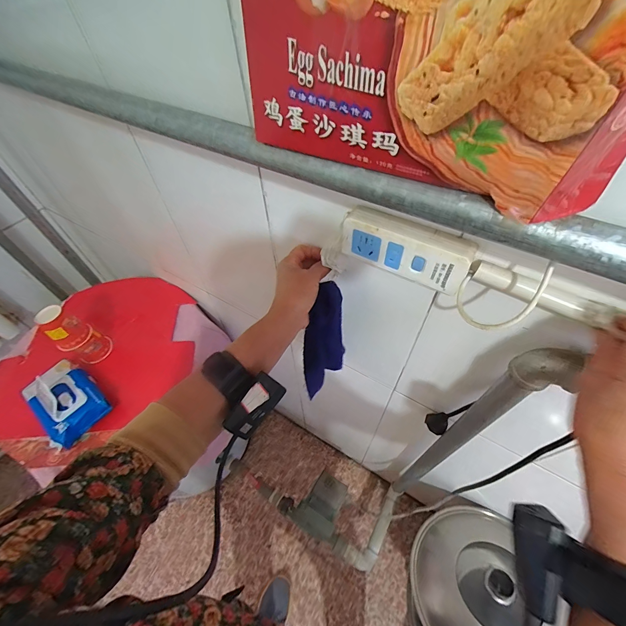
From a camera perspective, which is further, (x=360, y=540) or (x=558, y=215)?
(x=360, y=540)

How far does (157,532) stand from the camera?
1.079 metres

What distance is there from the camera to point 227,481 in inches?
44.75

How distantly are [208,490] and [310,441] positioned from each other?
0.412m

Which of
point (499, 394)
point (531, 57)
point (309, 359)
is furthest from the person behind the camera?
point (309, 359)

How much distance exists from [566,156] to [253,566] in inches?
50.63

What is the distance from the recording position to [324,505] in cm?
88.2

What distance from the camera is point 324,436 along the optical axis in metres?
1.164

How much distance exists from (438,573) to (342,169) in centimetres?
86.3

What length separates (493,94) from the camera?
162mm

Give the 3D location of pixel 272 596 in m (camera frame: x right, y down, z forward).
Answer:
(-0.124, 0.867, 0.943)

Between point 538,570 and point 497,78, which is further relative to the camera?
point 538,570

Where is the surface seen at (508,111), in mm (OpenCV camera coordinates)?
(103, -107, 163)

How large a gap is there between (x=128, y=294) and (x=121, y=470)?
0.720 m

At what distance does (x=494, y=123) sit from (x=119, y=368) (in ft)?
2.773

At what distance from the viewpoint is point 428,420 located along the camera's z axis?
22.65 inches

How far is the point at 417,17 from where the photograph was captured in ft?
0.517

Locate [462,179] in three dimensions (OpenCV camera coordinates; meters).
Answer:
(0.103, -0.093, 0.214)

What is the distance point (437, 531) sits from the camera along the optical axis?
2.448ft

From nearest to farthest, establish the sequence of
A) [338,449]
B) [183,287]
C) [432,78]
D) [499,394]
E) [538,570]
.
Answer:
1. [432,78]
2. [538,570]
3. [499,394]
4. [183,287]
5. [338,449]

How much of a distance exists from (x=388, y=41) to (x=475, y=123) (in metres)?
0.067

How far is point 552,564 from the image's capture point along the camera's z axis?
0.225 meters

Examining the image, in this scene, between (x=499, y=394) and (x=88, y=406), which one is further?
(x=88, y=406)
